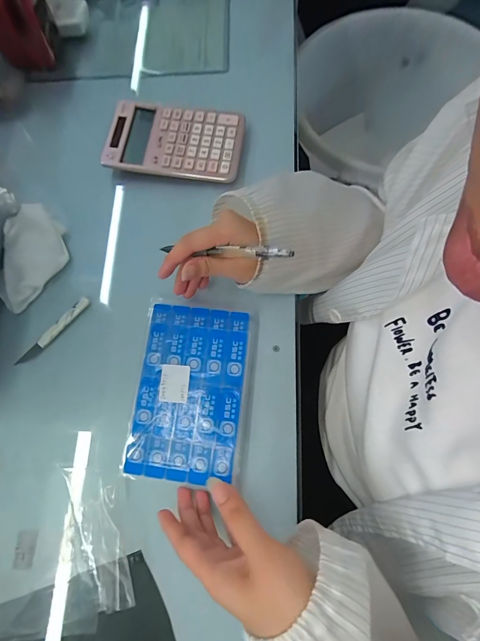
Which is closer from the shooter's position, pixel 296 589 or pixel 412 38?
pixel 296 589

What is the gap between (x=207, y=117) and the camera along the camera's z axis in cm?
42.7

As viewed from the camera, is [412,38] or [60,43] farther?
[412,38]

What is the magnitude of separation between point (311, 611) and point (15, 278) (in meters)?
0.419

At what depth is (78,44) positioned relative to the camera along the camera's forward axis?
0.514m

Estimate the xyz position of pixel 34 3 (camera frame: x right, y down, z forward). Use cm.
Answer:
(-30.3, -44.7, 46.2)

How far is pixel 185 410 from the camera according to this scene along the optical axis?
0.975 feet

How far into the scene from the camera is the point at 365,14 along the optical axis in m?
0.861

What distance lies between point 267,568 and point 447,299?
22.7 cm

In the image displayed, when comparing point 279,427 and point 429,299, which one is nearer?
point 429,299

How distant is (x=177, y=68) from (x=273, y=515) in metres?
0.594

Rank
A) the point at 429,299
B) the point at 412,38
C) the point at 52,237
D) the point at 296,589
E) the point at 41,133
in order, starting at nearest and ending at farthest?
1. the point at 296,589
2. the point at 429,299
3. the point at 52,237
4. the point at 41,133
5. the point at 412,38

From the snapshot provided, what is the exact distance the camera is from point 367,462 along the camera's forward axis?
0.908 feet

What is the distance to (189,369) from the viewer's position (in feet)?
1.027

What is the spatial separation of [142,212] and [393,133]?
0.972 m

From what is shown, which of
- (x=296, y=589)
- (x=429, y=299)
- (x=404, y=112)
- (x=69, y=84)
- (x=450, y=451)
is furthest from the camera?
(x=404, y=112)

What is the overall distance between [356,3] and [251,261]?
2.920ft

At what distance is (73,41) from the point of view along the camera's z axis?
50.6 cm

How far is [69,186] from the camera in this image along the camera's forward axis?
678 millimetres

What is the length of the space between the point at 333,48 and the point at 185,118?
2.161ft

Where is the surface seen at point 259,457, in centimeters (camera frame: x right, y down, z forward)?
(1.8, 15.3, 31.4)

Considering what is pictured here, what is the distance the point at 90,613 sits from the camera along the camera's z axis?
21.7cm

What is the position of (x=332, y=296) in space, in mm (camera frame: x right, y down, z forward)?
(97, -20, 355)
